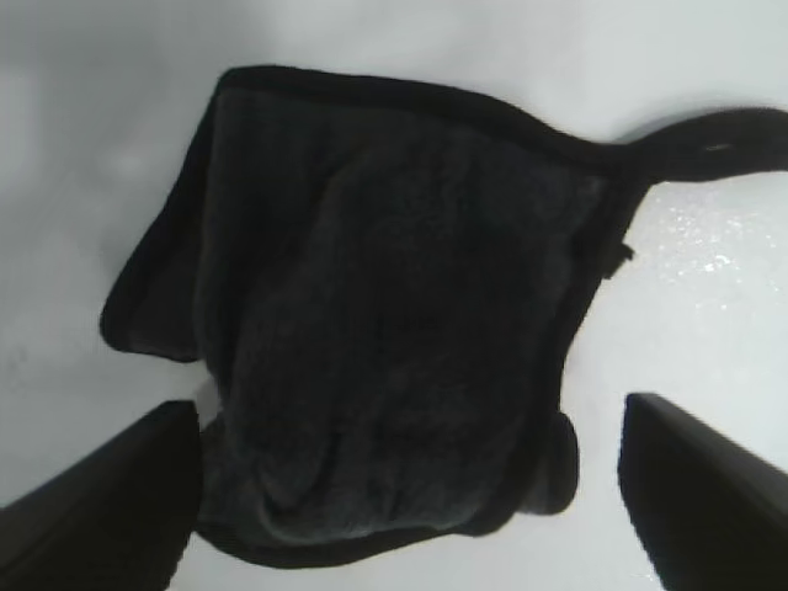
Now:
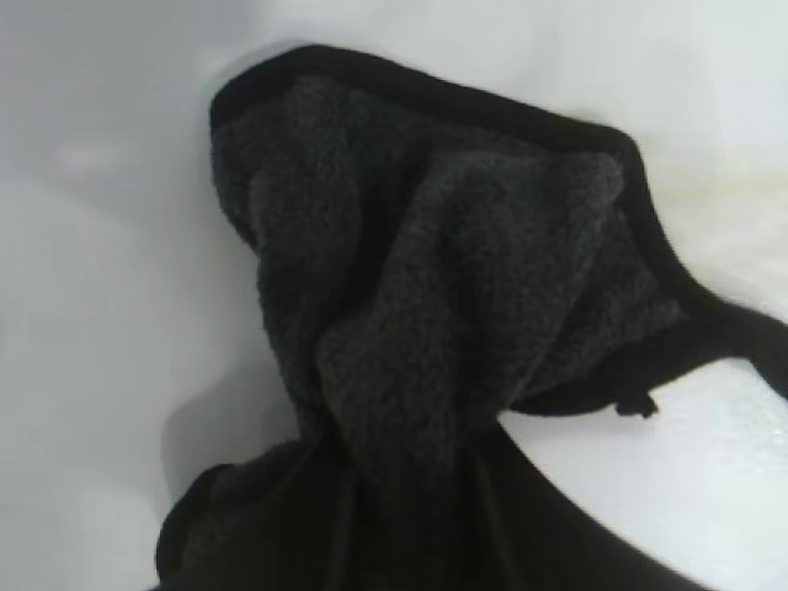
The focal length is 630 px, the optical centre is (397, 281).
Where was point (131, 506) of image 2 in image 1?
out of view
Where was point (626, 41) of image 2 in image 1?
out of view
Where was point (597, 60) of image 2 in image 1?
out of view
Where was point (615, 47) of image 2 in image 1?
out of view
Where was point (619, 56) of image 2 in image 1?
out of view
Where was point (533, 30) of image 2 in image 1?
out of view
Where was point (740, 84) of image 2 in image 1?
out of view
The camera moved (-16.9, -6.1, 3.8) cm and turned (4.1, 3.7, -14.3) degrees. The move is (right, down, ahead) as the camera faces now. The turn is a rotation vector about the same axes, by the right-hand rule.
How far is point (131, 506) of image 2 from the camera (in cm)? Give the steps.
Match in image 1: out of view, so can't triangulate
Estimated depth ≈ 13.8 cm
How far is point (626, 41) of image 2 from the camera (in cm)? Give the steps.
Match in image 1: out of view, so can't triangulate
Estimated depth ≈ 12.7 cm
